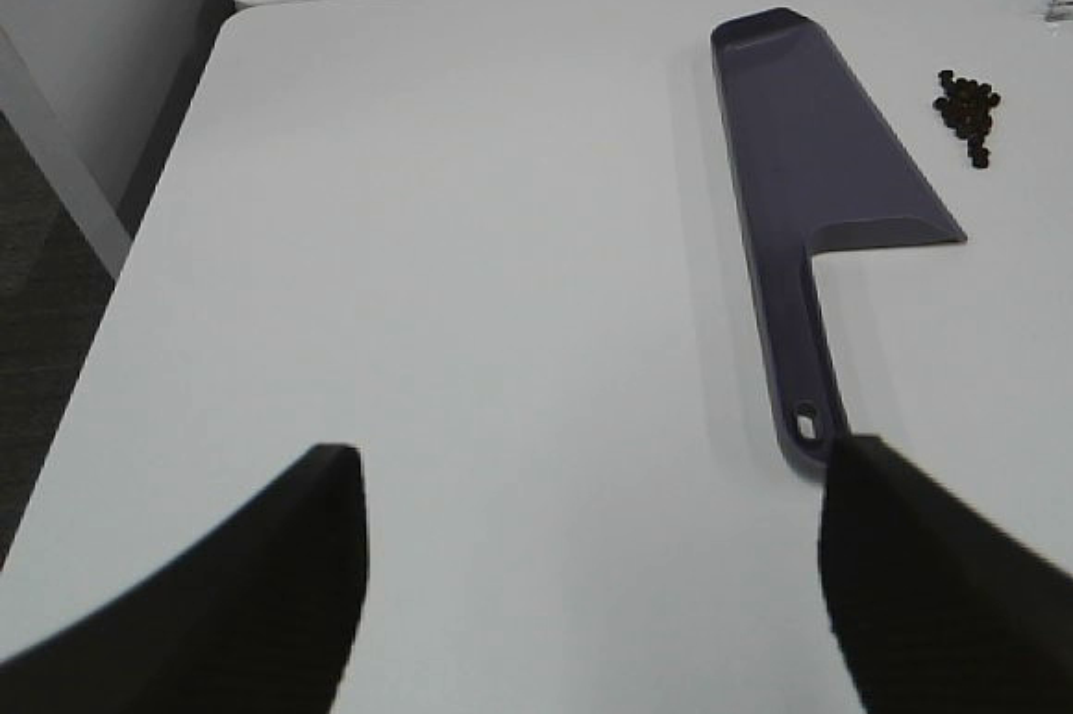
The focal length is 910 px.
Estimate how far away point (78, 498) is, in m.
0.41
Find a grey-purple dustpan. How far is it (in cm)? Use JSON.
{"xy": [809, 202], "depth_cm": 49.7}
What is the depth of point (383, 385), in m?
0.44
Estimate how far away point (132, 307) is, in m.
0.48
